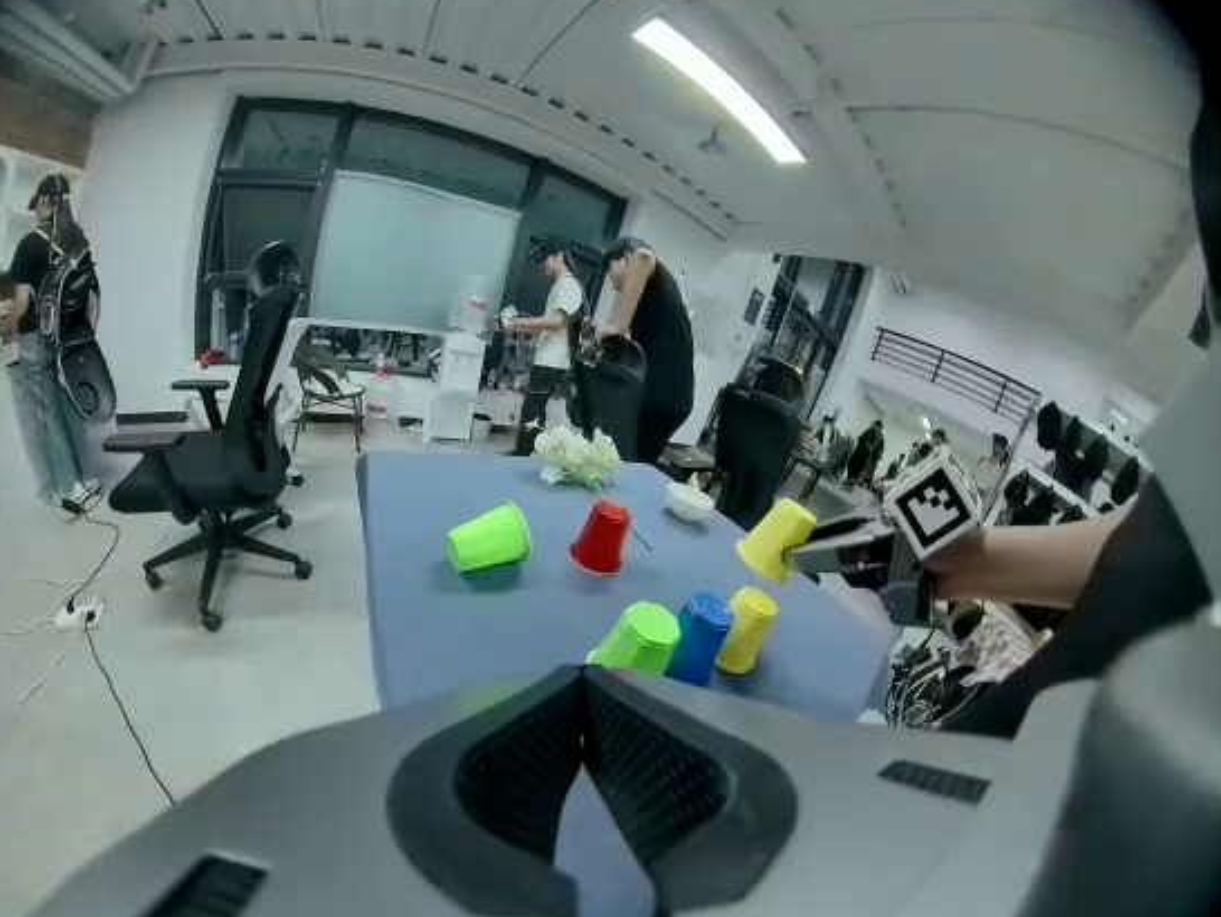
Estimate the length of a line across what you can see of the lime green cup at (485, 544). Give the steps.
Physical size ≈ 9.1 cm
Edge pixels: (451, 562), (527, 524)
Size in pixels = √((527 − 451)² + (562 − 524)²) = 85 px
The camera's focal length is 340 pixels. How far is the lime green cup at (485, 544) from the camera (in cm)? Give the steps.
Distance from the camera = focal length × physical size ÷ size in pixels = 340 × 9.1 ÷ 85 = 36.4 cm
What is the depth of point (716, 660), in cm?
33.7
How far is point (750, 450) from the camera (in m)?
1.100
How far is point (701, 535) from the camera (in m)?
0.627
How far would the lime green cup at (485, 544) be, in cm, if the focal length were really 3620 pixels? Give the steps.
Distance from the camera = focal length × physical size ÷ size in pixels = 3620 × 9.1 ÷ 85 = 387.6 cm
